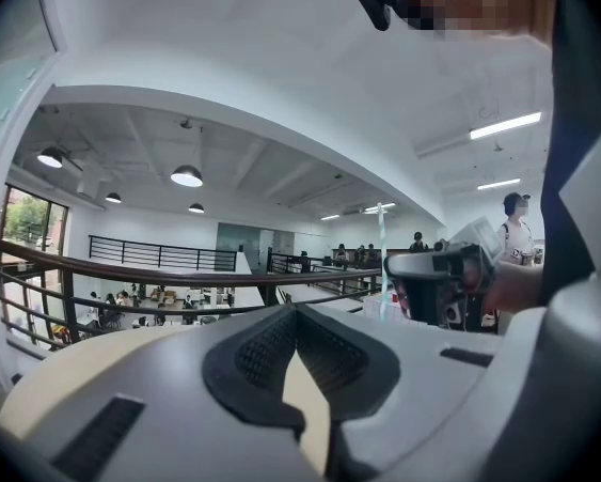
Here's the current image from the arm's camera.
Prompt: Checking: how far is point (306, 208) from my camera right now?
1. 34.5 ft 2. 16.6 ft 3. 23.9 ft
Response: 3

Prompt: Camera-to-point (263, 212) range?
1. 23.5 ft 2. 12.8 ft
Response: 1

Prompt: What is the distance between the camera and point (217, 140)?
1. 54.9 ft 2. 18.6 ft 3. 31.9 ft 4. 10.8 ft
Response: 4

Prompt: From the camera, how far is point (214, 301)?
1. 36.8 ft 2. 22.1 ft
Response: 2

